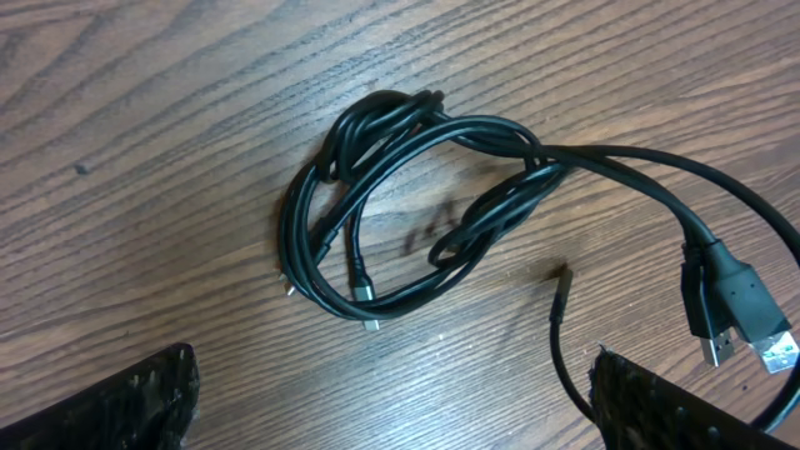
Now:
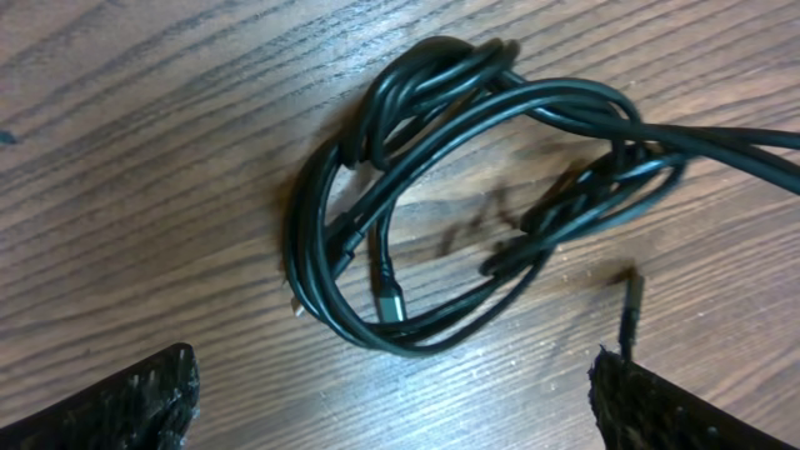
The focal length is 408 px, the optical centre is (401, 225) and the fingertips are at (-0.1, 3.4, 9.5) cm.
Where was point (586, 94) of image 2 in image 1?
[494, 126]
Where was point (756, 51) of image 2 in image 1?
[644, 92]
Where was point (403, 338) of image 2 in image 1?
[373, 307]
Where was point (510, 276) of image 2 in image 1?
[455, 266]
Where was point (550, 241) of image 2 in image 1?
[472, 229]
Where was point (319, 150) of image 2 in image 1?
[301, 172]
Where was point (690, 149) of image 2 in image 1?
[564, 160]
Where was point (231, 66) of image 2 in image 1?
[241, 116]
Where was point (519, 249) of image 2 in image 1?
[452, 238]
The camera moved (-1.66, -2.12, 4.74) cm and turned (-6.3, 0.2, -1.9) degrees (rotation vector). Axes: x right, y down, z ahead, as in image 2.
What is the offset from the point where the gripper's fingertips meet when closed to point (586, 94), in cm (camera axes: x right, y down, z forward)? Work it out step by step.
Same point in image 1: (494, 126)
Lens distortion: small
Without the rotation = (494, 126) rotated by (6.3, -0.2, 1.9) degrees = (500, 80)
Parallax in x = 500 - 586 = -86 px
Pixels from centre = 500 - 401 = 99 px
Depth = (focal length * move right - pixels from centre * move ahead) / parallax = (408 * (-1.66) - 99 * 4.74) / (-86) = (-677.28 - 469.26) / (-86) = -1146.54 / (-86) = 13.3 cm
Right of the camera = (x - centre x) * depth / focal length = (586 - 401) * 13.3 / 408 = 6.0 cm
Down from the camera = (y - centre y) * depth / focal length = (94 - 225) * 13.3 / 408 = -4.3 cm
From the fingertips = (right, down, depth) - fingertips = (6.0, -4.3, 13.3) - (-0.1, 3.4, 9.5) = (6.1, -7.7, 3.8) cm
Would the fingertips close on that exact spot? no
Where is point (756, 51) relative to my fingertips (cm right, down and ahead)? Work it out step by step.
Same point in image 1: (644, 92)
Lens distortion: small
Without the rotation = (644, 92) rotated by (6.3, -0.2, 1.9) degrees = (658, 49)
Parallax in x = 658 - 756 = -98 px
Pixels from centre = 658 - 401 = 257 px
Depth = (focal length * move right - pixels from centre * move ahead) / parallax = (408 * (-1.66) - 257 * 4.74) / (-98) = (-677.28 - 1218.18) / (-98) = -1895.46 / (-98) = 19.3 cm
Right of the camera ≈ 17.0 cm
Down from the camera ≈ -8.4 cm
From the fingertips = (right, down, depth) - fingertips = (17.0, -8.4, 19.3) - (-0.1, 3.4, 9.5) = (17.1, -11.8, 9.8) cm
Would the fingertips close on that exact spot? no
